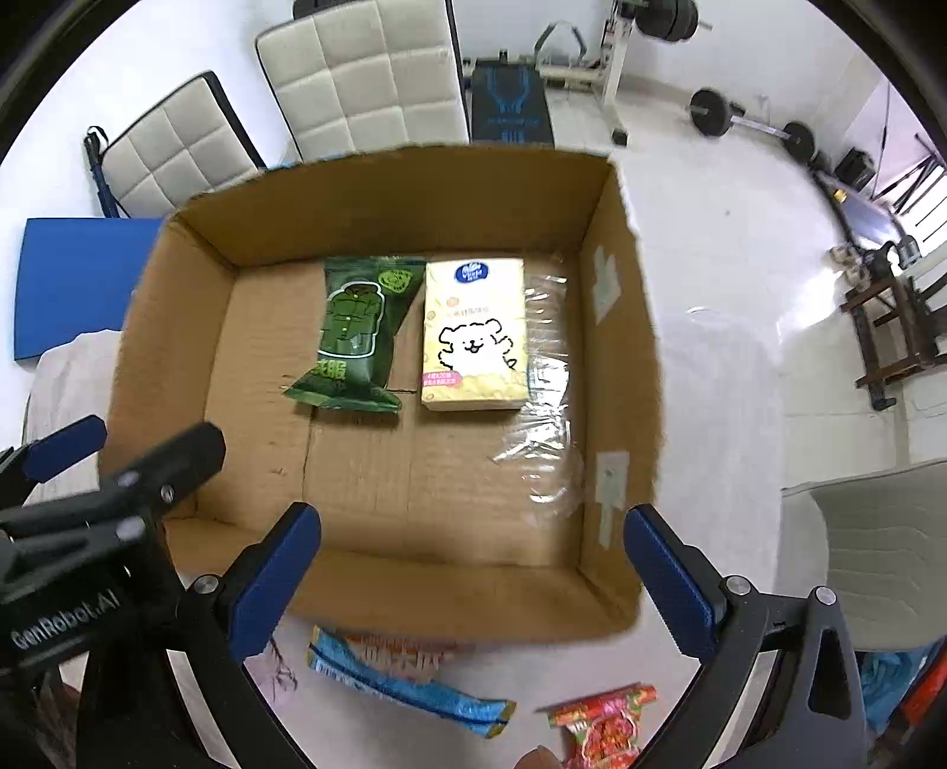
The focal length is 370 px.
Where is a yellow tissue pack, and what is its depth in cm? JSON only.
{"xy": [474, 338], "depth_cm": 19.4}
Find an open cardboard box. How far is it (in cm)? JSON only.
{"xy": [196, 332], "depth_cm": 23.5}
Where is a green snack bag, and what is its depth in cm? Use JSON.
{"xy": [356, 338], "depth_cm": 20.7}
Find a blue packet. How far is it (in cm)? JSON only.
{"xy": [409, 692], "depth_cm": 19.6}
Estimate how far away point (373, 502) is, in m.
0.227
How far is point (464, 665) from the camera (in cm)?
20.4
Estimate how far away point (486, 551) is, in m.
0.217
